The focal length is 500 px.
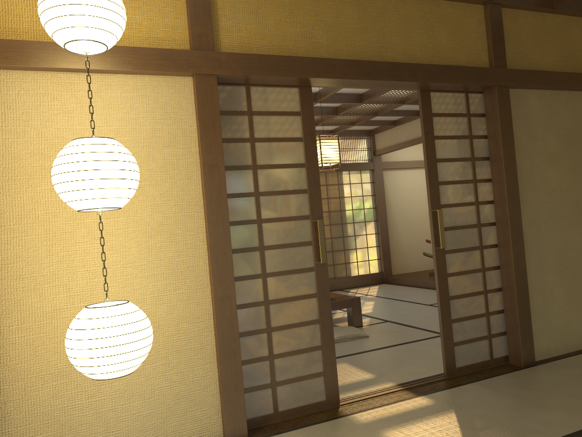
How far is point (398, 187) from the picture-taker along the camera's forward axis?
1007 centimetres

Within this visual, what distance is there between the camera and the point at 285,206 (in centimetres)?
342

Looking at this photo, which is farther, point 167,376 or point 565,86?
point 565,86

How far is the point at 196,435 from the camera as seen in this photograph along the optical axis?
2986mm

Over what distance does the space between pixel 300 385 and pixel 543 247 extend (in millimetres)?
2352

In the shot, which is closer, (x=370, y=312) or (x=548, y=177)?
(x=548, y=177)

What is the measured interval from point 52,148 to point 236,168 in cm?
109

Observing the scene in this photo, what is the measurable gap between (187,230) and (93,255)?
21.4 inches

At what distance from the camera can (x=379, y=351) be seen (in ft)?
15.7

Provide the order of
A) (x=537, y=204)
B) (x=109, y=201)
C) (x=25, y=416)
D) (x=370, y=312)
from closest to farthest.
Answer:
(x=109, y=201) < (x=25, y=416) < (x=537, y=204) < (x=370, y=312)

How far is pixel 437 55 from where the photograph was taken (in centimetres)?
385

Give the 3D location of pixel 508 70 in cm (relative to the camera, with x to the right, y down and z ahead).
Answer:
(175, -119, 404)

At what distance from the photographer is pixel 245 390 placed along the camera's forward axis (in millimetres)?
3246

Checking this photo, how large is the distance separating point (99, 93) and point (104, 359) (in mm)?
1564

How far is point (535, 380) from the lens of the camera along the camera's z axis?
362cm

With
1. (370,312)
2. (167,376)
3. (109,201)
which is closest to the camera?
(109,201)

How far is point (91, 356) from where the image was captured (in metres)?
2.02

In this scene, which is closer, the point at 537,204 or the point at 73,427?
the point at 73,427

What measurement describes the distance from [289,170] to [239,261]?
71 cm

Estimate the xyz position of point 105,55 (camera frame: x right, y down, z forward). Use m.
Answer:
(-1.04, -0.91, 2.82)

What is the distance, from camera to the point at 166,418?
292 centimetres

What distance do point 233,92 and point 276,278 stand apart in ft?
4.14

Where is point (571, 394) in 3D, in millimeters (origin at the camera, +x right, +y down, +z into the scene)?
(1838, 1149, 3303)
